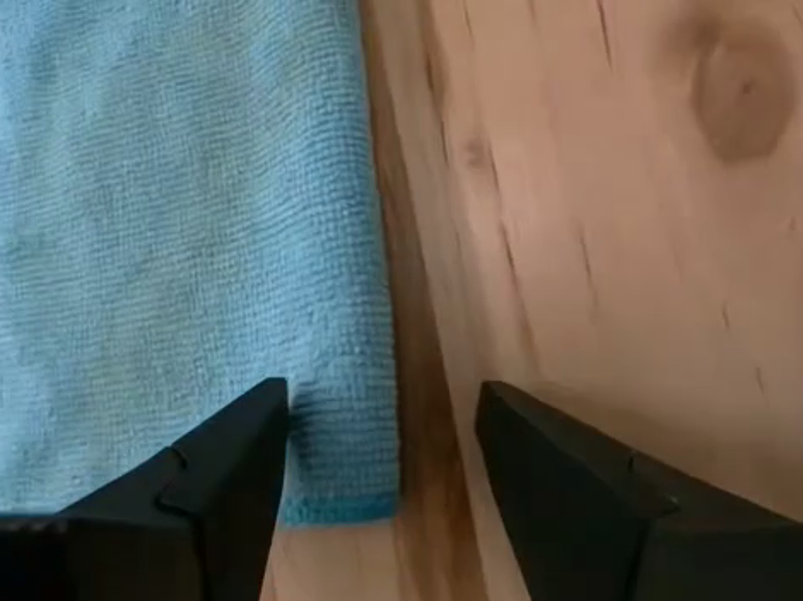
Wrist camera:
the towel at pixel column 52, row 221 L/R of the gripper: left
Wrist image vertical direction from the tool axis for the towel at pixel column 52, row 221: up
jaw tips to the towel at pixel column 52, row 221 forward along the tool axis: 4 cm
